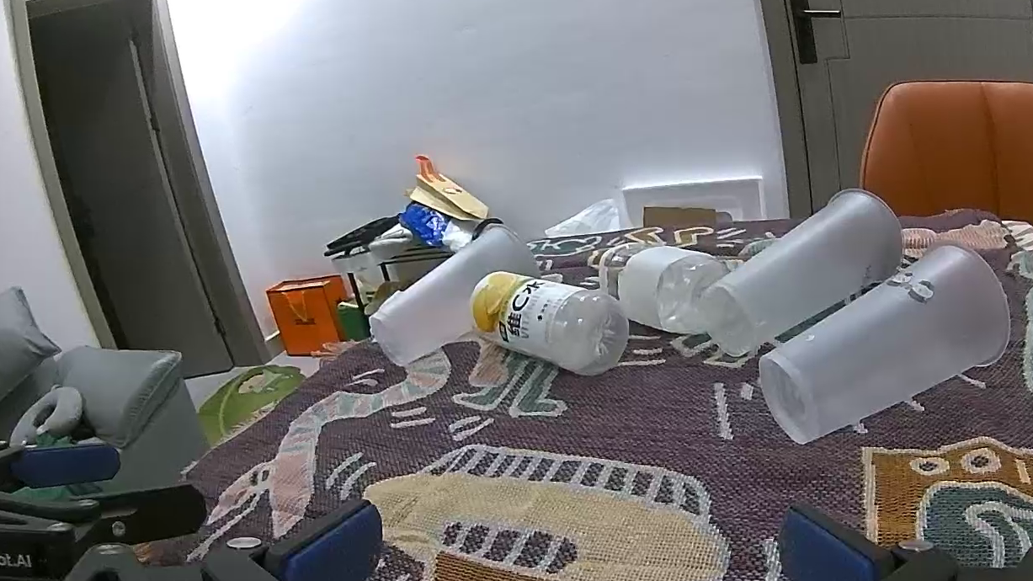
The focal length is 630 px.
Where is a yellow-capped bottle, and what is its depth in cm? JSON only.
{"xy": [548, 322], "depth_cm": 44.1}
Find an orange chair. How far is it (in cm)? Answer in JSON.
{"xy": [999, 154], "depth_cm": 76.2}
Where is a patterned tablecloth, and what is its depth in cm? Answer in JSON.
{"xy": [557, 523], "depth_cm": 31.7}
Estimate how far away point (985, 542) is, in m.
0.225
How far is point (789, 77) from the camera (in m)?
1.623
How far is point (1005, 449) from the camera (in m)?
0.274
